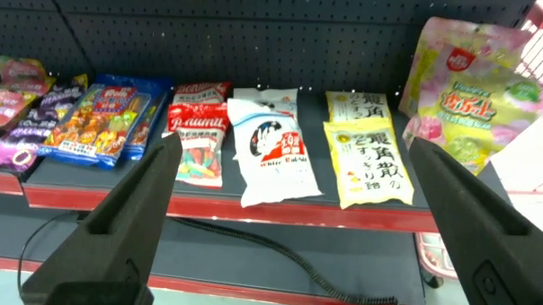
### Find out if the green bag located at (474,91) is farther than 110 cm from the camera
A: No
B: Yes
A

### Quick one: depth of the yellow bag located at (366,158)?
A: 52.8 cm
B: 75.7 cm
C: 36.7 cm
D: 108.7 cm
A

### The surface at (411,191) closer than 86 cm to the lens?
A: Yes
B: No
A

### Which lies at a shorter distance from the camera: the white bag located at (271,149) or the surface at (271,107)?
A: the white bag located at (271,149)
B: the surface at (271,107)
A

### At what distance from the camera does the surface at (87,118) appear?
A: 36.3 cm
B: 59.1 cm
B

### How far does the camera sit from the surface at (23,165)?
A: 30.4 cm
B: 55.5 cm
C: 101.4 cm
B

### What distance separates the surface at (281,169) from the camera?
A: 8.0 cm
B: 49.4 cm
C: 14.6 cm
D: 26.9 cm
B

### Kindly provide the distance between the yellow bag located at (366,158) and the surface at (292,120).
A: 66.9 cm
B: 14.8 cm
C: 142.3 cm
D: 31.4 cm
B

